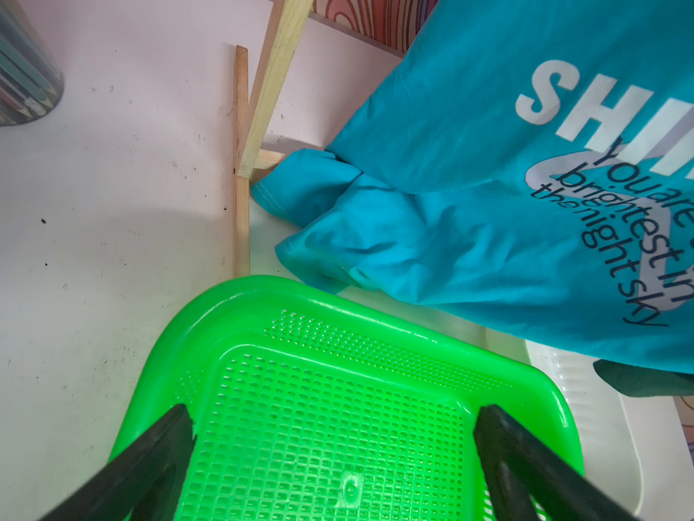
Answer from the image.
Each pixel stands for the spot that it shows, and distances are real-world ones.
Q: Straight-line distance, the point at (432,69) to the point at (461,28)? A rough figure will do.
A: Close to 0.03 metres.
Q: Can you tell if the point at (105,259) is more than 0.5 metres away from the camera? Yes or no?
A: no
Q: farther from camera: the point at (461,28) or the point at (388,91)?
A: That would be the point at (388,91).
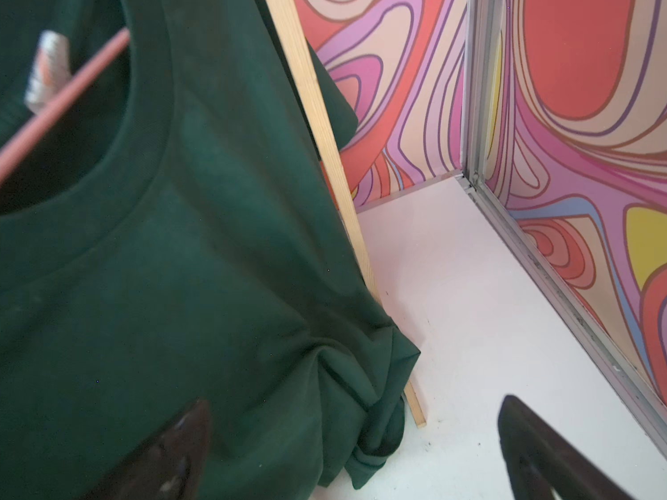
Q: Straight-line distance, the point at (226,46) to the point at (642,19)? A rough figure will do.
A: Close to 0.32 metres.
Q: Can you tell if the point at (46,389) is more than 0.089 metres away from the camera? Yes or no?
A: yes
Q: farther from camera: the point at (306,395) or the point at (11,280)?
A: That would be the point at (306,395).
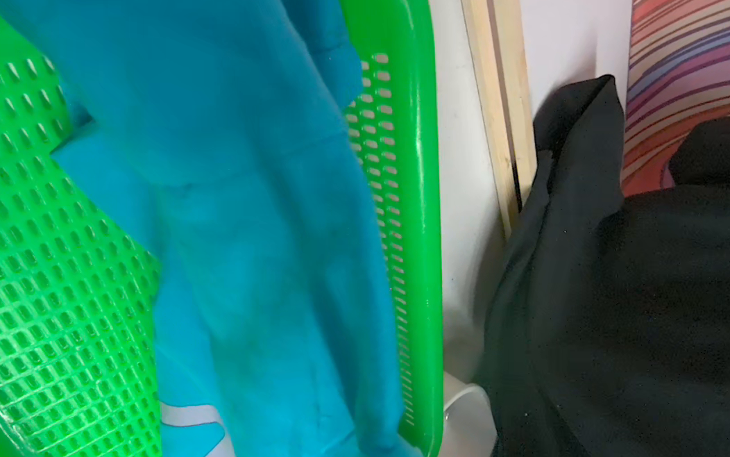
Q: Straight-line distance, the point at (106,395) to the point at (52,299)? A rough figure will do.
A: Close to 0.06 metres.
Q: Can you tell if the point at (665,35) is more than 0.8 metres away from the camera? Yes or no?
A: no
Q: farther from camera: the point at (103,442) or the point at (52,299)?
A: That would be the point at (103,442).
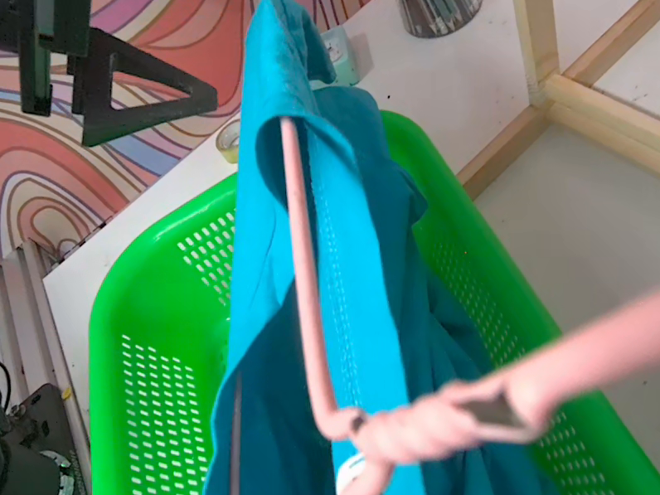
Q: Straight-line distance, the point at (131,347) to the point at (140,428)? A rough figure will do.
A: Close to 0.06 metres.
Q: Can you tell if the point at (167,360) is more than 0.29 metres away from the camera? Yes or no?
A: yes
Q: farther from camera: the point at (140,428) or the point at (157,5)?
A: That would be the point at (157,5).
